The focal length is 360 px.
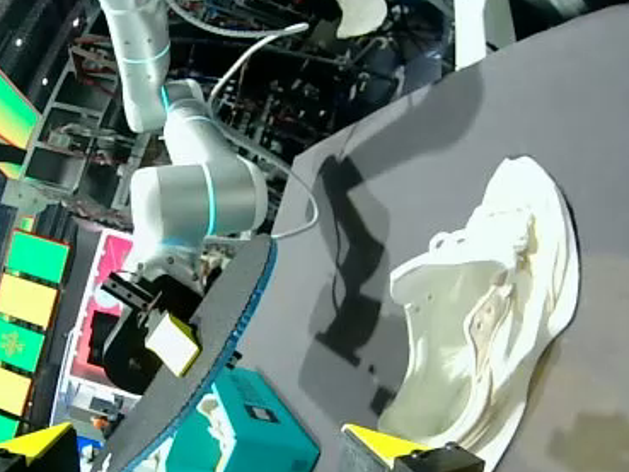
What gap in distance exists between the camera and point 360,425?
0.430m

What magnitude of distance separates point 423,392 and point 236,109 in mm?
2508

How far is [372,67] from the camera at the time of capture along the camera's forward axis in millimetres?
2580

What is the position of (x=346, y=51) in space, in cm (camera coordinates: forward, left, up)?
(320.8, -40.8, 179.7)

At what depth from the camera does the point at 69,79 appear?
2.009m

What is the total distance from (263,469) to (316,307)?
0.316 meters

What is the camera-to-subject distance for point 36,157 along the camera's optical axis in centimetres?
190.5

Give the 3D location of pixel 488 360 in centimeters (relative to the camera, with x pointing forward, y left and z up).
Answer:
(22.7, -12.9, -8.0)

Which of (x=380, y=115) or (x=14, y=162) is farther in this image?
(x=14, y=162)

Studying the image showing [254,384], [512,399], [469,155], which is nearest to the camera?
[512,399]

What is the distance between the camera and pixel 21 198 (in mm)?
4839

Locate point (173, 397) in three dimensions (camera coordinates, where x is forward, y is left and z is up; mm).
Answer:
(169, 74, -87)

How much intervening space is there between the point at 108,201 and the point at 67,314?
4.466m

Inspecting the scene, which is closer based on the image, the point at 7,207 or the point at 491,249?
the point at 491,249

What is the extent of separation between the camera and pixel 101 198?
227.7 cm

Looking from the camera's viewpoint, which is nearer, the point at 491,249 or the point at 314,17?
the point at 491,249

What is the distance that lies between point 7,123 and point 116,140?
3646 millimetres

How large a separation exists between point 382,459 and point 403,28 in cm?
279.4

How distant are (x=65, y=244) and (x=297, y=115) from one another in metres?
5.132

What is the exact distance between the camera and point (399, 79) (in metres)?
2.167

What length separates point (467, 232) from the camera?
0.964 feet

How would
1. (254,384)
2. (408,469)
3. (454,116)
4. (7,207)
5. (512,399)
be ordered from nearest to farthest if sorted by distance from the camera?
1. (408,469)
2. (512,399)
3. (454,116)
4. (254,384)
5. (7,207)

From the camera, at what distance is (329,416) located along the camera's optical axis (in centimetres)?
49.3
